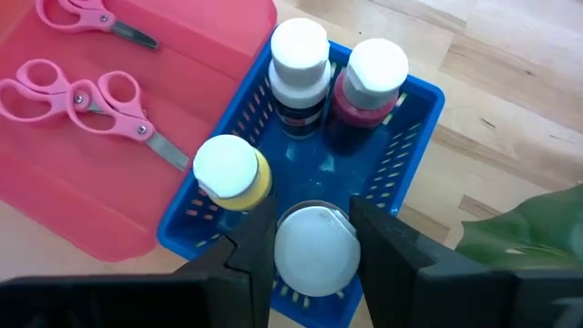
Is the white cap near [225, 167] broader than 1.3 cm?
Options: No | Yes
Yes
What camera-frame translation would place the white bottle near [301, 71] exactly where the blue tray near [314, 176] is (left/right, up/down, forward/back)?
Options: right by 1.4 cm, down by 5.1 cm, forward by 9.1 cm | right by 1.4 cm, up by 5.1 cm, forward by 9.1 cm
right by 1.4 cm, down by 5.1 cm, forward by 9.1 cm
Which way across the photo must the blue tray near [314, 176] be dragged so that it reaches the white cap near [225, 167]? Answer right or left.
Options: left | right
left
To be at the blue tray near [314, 176], must the white cap near [225, 167] go farther from the camera or closer to it?
Options: closer | farther
farther
Direction in the image for moving the white cap near [225, 167] to the white bottle? Answer up or down.
Options: down | up
up
